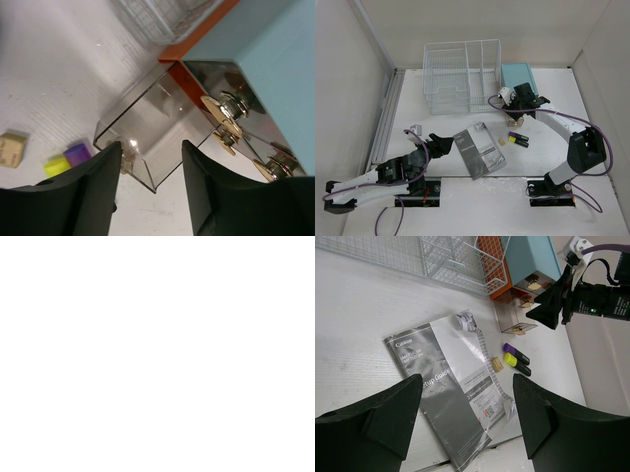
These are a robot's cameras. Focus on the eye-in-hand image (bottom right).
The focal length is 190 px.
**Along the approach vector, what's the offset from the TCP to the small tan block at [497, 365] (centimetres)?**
19.3 cm

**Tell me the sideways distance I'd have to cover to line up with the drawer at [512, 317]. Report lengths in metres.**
right by 0.115 m

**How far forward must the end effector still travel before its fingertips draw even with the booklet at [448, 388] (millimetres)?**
96 mm

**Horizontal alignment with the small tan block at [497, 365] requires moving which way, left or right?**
right

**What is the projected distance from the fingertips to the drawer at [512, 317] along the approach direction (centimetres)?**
34.9 cm

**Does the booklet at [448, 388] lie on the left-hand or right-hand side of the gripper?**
left

